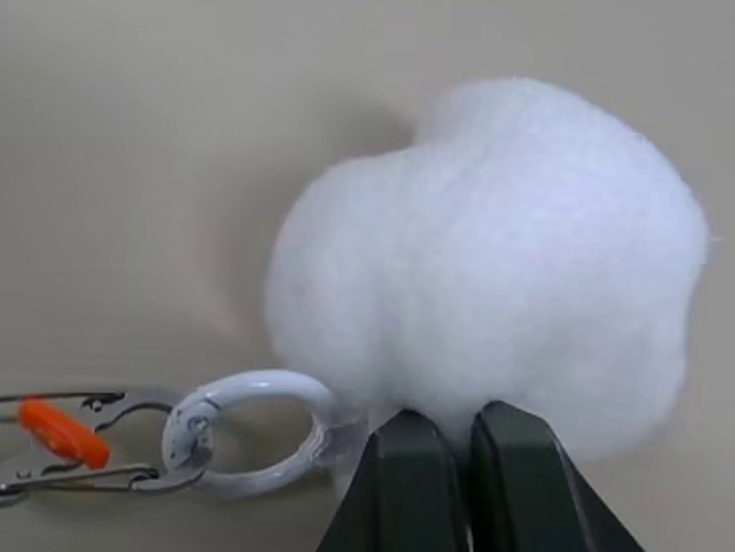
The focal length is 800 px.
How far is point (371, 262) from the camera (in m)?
0.092
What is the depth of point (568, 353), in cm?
9.6
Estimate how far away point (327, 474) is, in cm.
11.7
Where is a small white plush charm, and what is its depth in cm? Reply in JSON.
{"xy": [512, 258], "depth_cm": 8.9}
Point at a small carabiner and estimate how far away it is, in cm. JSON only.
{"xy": [51, 462], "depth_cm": 10.0}
